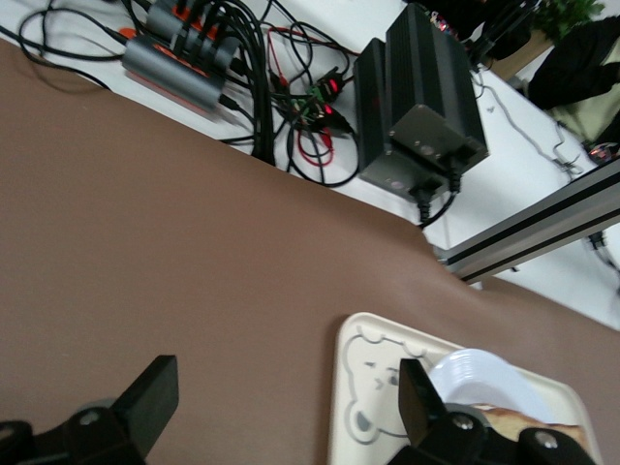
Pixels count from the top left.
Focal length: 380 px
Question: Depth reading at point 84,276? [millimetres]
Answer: 259 millimeters, roughly.

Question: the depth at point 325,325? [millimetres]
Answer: Depth: 345 millimeters.

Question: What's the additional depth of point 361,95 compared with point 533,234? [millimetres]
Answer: I'd say 166 millimeters.

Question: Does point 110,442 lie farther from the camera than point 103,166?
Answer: no

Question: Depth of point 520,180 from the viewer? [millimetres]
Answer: 782 millimeters or so.

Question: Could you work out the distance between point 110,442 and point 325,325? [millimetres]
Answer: ~260 millimeters

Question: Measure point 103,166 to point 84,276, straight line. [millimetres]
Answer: Roughly 97 millimeters in a straight line.

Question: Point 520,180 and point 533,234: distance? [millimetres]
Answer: Around 465 millimeters.

